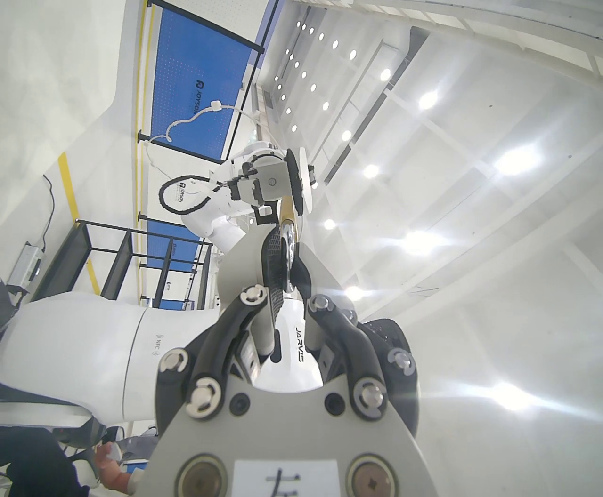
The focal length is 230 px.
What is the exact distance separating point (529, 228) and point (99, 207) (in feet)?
26.012

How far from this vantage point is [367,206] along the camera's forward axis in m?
8.976

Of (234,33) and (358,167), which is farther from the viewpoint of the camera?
(358,167)

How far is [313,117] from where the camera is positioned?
1106.8cm

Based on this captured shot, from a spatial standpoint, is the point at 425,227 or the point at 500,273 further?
the point at 425,227

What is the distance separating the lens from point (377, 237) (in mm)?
8471

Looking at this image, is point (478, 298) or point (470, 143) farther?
point (470, 143)

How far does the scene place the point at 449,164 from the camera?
22.043ft

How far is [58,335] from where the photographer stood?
0.362 meters

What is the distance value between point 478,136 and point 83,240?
28.750 ft

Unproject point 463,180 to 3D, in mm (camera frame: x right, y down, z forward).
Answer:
(4968, -2014, 6357)

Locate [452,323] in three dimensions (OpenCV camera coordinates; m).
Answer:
(4.280, 1.990, 5.907)

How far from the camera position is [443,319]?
612.2 cm

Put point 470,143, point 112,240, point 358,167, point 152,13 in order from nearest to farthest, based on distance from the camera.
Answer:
point 152,13
point 112,240
point 470,143
point 358,167

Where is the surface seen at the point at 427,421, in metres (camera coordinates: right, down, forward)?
(3.682, 4.690, 5.835)

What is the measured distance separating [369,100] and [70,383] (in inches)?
446.54

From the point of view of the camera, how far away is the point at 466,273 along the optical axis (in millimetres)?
5989

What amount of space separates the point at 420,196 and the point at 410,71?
476.3 cm

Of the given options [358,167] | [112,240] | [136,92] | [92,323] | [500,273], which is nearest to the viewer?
[92,323]

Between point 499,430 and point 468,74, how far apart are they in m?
9.424

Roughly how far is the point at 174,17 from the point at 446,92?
8180mm

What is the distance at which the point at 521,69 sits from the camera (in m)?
4.939

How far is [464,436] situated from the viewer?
5.029m
